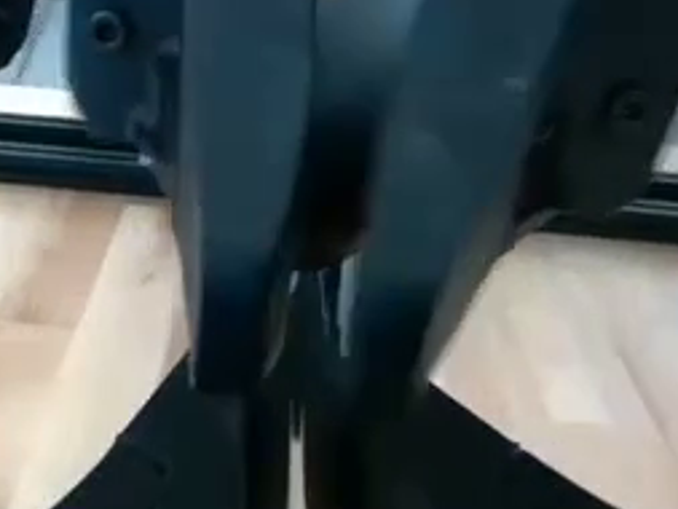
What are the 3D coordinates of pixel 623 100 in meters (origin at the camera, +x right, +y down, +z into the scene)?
(0.033, -0.018, 0.108)

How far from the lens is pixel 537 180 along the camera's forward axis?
0.110m

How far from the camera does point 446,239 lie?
89mm

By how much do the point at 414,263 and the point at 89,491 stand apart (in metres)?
0.040

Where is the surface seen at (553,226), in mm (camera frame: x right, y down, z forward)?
(131, -18, 564)

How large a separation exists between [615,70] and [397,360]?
4.5 centimetres

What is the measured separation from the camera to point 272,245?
8.8 centimetres

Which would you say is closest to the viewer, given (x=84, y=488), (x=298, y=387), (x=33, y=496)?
(x=84, y=488)

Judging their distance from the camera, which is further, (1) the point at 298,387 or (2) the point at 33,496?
(2) the point at 33,496

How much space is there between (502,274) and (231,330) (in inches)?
17.22

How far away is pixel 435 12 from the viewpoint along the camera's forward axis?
84 millimetres

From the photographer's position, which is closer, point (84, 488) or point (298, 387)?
point (84, 488)

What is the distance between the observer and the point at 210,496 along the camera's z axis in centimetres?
6.6

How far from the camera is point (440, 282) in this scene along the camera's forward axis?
0.089 metres

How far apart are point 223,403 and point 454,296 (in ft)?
0.085

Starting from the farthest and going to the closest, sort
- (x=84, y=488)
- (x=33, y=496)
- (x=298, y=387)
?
(x=33, y=496)
(x=298, y=387)
(x=84, y=488)

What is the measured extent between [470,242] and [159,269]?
0.391m

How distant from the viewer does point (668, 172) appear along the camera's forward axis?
24.70 inches

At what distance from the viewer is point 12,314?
41.0 cm

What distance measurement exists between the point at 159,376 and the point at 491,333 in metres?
0.174

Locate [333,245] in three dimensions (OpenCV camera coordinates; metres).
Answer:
(-0.001, -0.001, 0.097)

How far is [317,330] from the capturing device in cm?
10.0
